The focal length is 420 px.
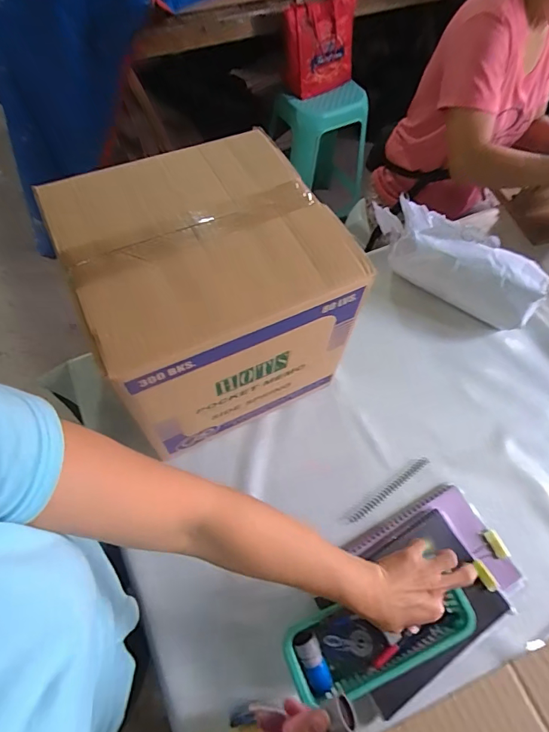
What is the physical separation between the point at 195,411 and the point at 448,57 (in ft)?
3.14

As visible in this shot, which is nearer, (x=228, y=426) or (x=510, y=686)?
(x=510, y=686)

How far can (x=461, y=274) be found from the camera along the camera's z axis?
29.99 inches

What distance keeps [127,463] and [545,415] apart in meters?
0.74

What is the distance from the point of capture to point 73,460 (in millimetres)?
278

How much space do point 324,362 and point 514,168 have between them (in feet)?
2.10

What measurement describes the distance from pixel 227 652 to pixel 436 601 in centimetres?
27.5

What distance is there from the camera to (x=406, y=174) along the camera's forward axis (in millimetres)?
1190

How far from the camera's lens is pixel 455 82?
36.54 inches

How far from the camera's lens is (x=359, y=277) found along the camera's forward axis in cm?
45.1

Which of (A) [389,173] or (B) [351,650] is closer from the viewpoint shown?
(B) [351,650]

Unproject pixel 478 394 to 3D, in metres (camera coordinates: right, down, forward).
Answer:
(0.368, 0.051, 0.753)

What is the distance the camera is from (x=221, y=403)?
55.9 cm

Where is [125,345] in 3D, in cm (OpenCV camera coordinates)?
(-14.0, -1.9, 39.3)

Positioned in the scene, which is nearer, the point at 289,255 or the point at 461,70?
the point at 289,255

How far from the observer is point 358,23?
6.749ft

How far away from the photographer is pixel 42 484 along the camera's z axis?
241 mm

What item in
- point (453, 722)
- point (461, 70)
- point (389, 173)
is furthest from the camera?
point (389, 173)

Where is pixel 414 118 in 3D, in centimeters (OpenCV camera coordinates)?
(36.6, -64.9, 109.1)

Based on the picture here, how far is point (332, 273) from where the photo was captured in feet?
1.50

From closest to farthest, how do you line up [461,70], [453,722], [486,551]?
1. [453,722]
2. [486,551]
3. [461,70]

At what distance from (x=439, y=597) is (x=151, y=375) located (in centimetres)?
39.8

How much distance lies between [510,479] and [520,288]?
1.076 ft
